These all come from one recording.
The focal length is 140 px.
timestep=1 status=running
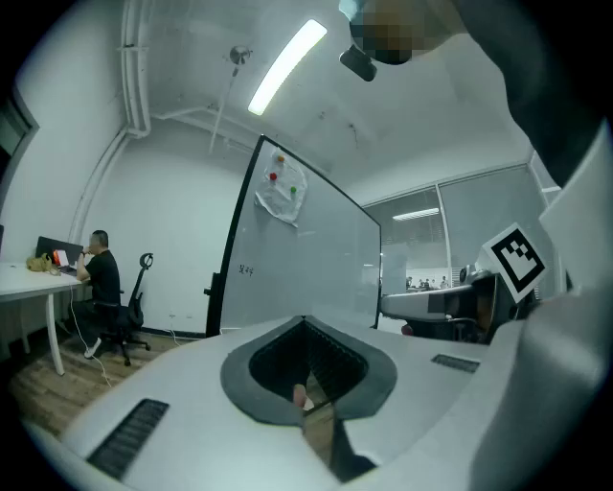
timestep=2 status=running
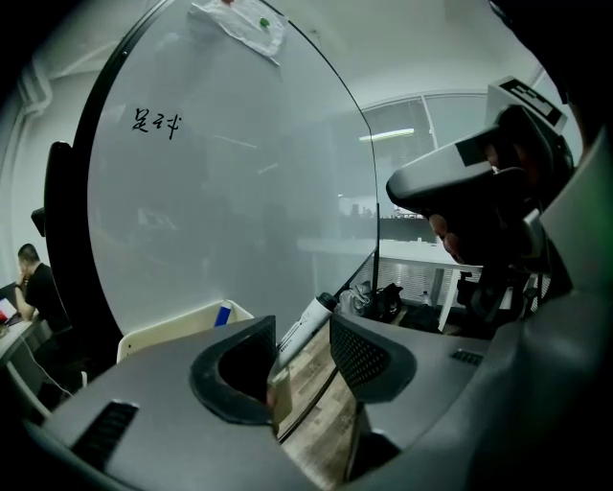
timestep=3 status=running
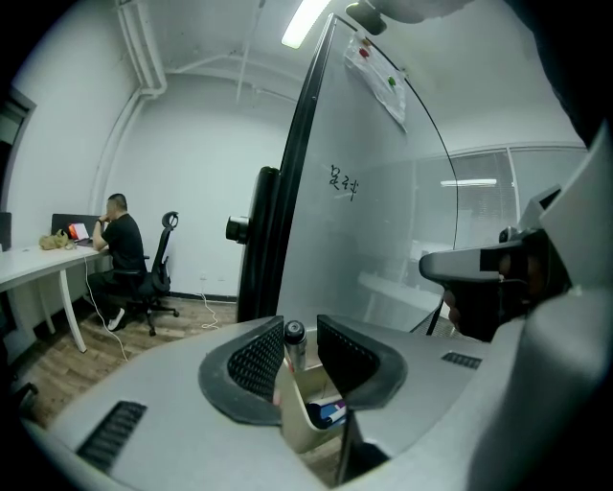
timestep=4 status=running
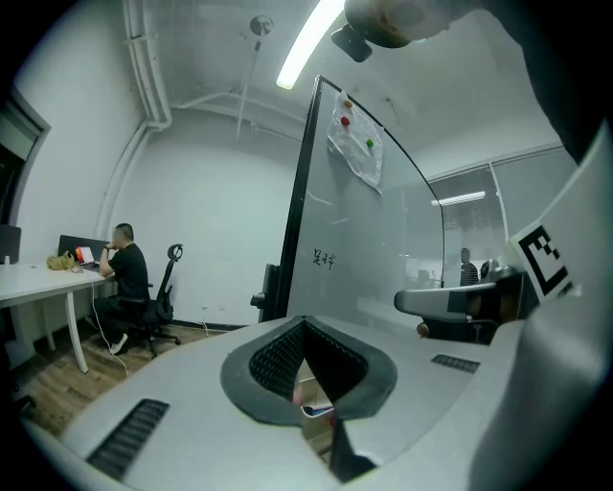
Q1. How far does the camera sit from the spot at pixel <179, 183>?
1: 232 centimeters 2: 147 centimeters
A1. 2

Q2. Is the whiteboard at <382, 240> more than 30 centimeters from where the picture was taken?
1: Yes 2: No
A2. 1

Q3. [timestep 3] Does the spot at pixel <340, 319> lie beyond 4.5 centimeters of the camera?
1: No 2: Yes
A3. 2

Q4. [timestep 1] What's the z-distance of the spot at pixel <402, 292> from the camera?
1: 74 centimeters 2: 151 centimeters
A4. 2

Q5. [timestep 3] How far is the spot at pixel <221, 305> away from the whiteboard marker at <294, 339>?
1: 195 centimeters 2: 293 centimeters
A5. 1

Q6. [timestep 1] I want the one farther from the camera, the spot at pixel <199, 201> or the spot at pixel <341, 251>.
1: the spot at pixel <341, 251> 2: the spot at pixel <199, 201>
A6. 2

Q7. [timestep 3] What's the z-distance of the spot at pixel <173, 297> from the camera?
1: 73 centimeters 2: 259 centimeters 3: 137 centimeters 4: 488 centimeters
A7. 3

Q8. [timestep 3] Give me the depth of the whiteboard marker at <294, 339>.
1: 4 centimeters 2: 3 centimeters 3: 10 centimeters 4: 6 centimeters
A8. 3

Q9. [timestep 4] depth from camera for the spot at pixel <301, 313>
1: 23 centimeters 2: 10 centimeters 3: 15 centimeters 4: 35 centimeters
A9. 1

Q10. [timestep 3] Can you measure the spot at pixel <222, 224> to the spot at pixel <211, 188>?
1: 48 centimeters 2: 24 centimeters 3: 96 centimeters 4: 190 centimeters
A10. 1

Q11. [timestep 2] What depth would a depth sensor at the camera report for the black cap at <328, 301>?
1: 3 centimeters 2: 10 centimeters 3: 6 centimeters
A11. 2

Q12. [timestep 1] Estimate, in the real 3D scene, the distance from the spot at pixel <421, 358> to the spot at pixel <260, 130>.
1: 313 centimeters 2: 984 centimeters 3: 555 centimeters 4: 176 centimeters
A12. 1

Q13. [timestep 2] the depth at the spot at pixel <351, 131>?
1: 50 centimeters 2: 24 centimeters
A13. 1

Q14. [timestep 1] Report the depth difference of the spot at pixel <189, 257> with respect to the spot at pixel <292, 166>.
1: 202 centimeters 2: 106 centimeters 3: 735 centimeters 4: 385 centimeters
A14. 2

